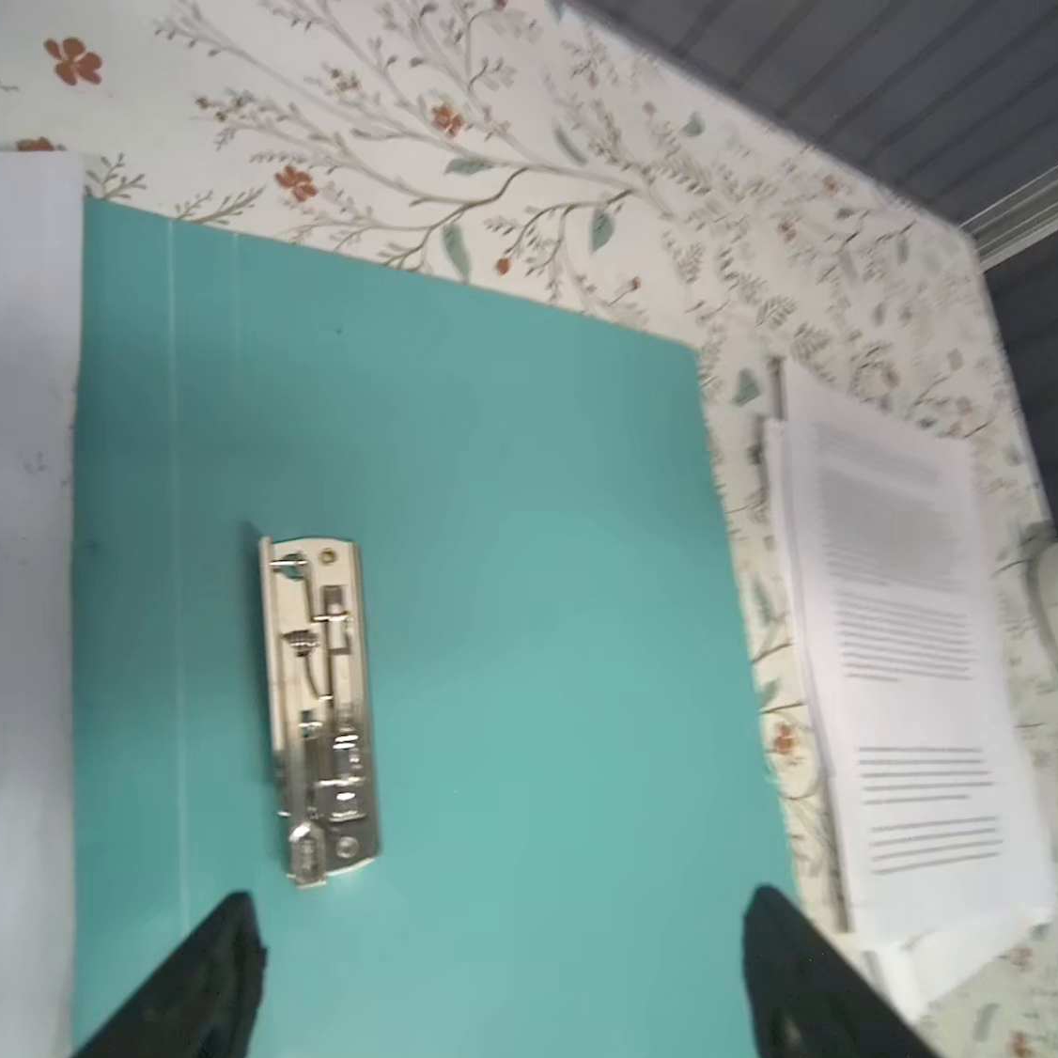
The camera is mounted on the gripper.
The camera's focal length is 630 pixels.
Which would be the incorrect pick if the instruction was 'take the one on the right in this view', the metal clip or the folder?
the metal clip

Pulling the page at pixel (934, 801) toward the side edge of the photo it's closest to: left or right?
right

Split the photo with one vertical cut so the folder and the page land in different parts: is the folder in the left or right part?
left

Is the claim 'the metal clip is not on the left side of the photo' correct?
no

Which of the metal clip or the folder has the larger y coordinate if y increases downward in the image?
the folder

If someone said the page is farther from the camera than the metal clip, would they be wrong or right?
right

